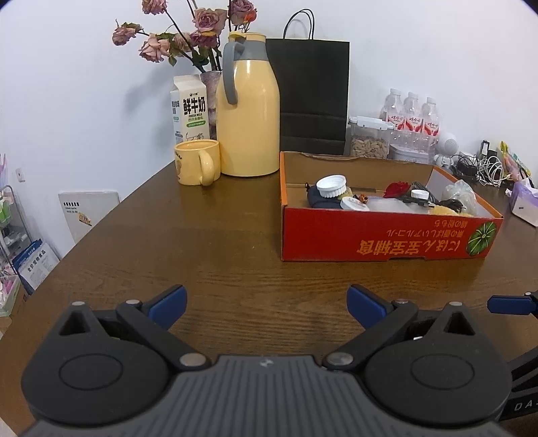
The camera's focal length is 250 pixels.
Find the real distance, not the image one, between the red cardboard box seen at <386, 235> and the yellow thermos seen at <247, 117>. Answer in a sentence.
From the red cardboard box seen at <386, 235> to the yellow thermos seen at <247, 117> it is 13.7 inches.

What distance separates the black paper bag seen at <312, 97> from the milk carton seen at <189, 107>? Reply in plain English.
Straight-line distance, the black paper bag seen at <312, 97> to the milk carton seen at <189, 107>: 11.7 inches.

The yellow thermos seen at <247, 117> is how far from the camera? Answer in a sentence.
From the viewpoint of this photo, the yellow thermos seen at <247, 117> is 18.2 inches away.

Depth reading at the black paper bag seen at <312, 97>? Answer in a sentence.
By my estimate, the black paper bag seen at <312, 97> is 21.9 inches from the camera.

